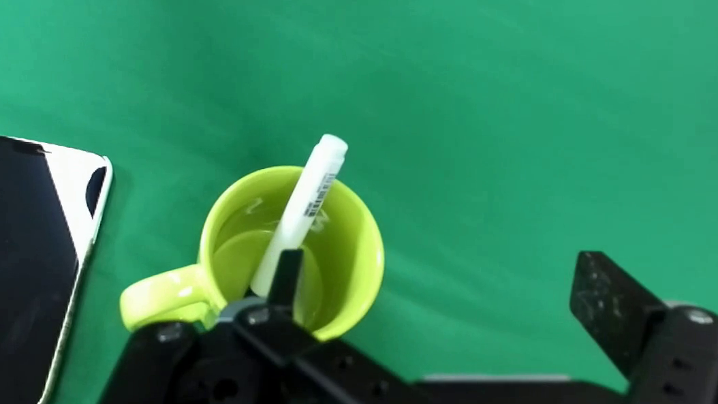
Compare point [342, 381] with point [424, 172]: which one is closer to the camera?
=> Point [342, 381].
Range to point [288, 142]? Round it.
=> Approximately 35 cm.
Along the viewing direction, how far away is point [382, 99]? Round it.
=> Approximately 39 cm.
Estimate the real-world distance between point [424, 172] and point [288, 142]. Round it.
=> Approximately 11 cm.
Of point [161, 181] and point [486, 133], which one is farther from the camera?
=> Point [486, 133].
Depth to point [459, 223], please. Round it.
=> Approximately 38 cm.
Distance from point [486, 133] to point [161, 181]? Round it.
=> Approximately 26 cm.
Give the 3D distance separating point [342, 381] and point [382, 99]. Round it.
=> Approximately 33 cm.
